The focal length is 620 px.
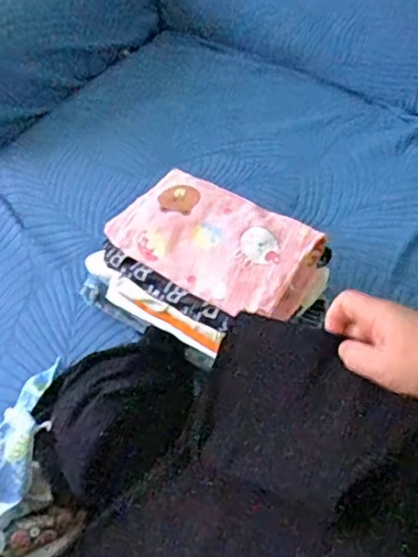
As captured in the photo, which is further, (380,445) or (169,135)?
(169,135)

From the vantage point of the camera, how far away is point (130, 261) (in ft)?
2.368

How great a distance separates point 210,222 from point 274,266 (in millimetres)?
98

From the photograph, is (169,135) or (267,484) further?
(169,135)

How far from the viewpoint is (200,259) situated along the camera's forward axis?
68.1cm

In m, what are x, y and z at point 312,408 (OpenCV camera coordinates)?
(0.086, 0.107, 0.519)

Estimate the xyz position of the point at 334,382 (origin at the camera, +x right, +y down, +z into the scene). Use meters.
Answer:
(0.104, 0.086, 0.515)

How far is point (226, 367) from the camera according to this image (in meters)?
0.584

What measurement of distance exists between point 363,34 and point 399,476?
85.9cm

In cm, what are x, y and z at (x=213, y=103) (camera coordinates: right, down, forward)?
(0.7, -31.0, 107.9)

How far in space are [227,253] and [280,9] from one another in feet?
2.326

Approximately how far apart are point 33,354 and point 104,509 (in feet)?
1.076

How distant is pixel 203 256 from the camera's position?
2.235ft

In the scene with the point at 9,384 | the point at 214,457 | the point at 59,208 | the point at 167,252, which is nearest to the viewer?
the point at 214,457

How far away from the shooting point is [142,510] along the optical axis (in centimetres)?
54.2

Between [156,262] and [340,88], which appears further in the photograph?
[340,88]

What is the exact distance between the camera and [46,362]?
2.705 ft

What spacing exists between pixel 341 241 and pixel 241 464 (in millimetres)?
477

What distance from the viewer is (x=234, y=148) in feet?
3.362

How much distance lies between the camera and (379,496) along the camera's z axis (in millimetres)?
472

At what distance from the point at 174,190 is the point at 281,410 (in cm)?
31.6

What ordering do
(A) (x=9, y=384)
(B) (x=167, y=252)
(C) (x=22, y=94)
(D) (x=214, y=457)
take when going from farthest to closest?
1. (C) (x=22, y=94)
2. (A) (x=9, y=384)
3. (B) (x=167, y=252)
4. (D) (x=214, y=457)

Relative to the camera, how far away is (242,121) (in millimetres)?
1053
